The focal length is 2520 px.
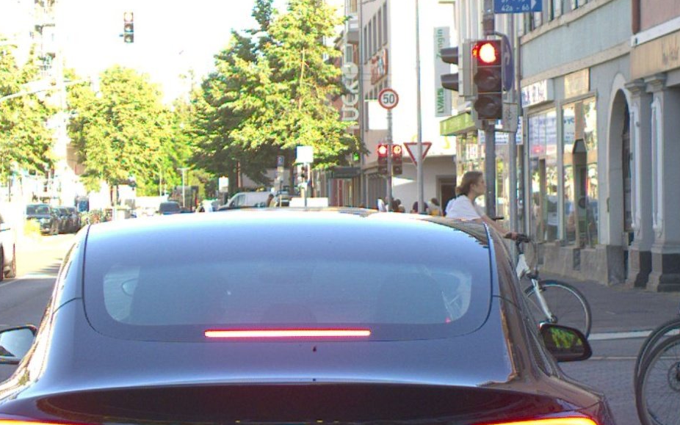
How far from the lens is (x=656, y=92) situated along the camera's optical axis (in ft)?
131

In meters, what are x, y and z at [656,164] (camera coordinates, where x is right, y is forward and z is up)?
(4.96, 39.49, 0.74)

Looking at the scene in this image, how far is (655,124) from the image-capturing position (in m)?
39.5

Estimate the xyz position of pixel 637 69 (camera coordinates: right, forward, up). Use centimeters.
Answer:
(499, 4226, 238)

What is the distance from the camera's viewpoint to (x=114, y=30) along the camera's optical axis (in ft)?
212

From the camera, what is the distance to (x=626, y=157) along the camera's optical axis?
43.8m

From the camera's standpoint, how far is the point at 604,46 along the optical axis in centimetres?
4606

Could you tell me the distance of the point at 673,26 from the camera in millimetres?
38775

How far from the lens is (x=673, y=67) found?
38.4m

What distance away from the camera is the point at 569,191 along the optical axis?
51.4 metres

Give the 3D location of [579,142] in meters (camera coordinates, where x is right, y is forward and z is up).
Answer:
(4.67, 49.33, 1.36)

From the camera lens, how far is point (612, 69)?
44904 mm
